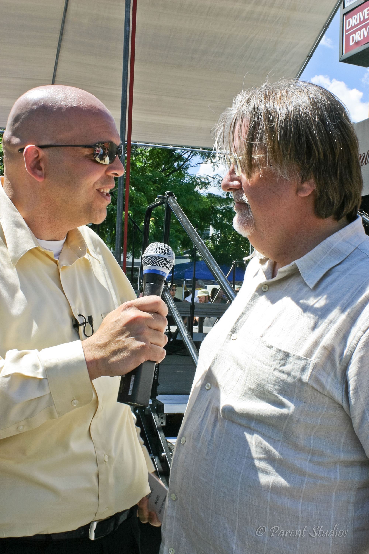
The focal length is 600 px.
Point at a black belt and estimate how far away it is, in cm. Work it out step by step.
Pixel: (86, 529)
Opposite edges: (9, 538), (131, 516)
Size in pixels = sqrt((131 - 9)^2 + (538 - 516)^2) = 124 px
Real size: about 18.2 cm
Distance = focal length * real size / size in pixels = 600 * 18.2 / 124 = 88.1 cm
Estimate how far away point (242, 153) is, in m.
0.913
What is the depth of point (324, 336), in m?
0.775
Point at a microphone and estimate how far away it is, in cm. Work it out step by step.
Pixel: (151, 287)
Opposite edges: (133, 405), (161, 242)
Size in pixels = sqrt((161 - 133)^2 + (405 - 242)^2) = 165 px
Real size: about 23.3 cm
Distance = focal length * real size / size in pixels = 600 * 23.3 / 165 = 84.7 cm
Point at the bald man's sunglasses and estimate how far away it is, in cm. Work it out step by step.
Pixel: (98, 150)
Opposite edges: (20, 148), (120, 153)
Size in pixels = sqrt((120 - 20)^2 + (153 - 148)^2) = 100 px
Real size: about 16.7 cm
Distance = focal length * real size / size in pixels = 600 * 16.7 / 100 = 100.2 cm
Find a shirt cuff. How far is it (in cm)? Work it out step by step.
Pixel: (67, 376)
Opposite edges: (60, 344), (74, 409)
Size in pixels = sqrt((74 - 60)^2 + (409 - 344)^2) = 66 px
Real size: about 8.7 cm
Distance = focal length * real size / size in pixels = 600 * 8.7 / 66 = 79.1 cm
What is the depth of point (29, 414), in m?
0.788
